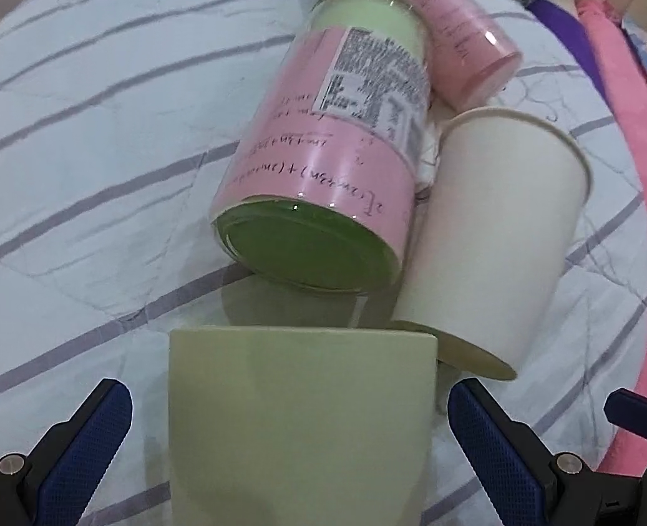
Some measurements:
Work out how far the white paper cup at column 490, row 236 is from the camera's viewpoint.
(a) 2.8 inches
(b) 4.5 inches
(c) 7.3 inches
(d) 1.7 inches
b
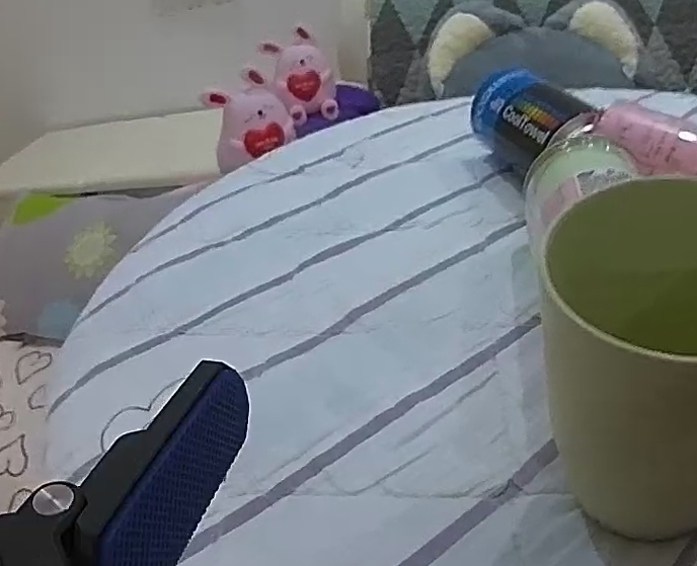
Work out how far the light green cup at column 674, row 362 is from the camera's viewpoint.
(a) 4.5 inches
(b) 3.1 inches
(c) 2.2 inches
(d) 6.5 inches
a
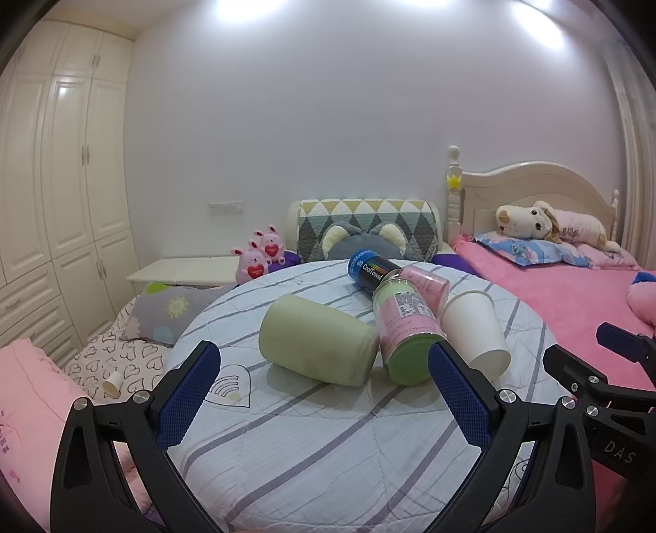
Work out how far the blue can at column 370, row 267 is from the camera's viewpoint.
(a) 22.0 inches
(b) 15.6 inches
b
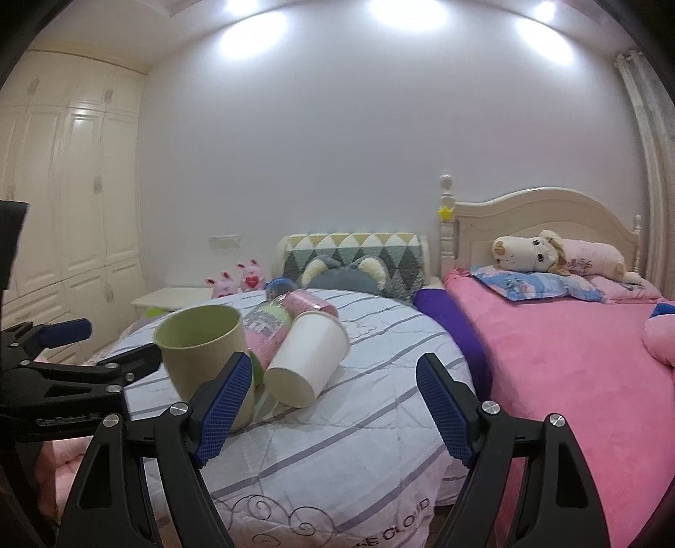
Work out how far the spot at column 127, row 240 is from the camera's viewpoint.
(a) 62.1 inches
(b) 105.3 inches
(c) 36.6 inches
a
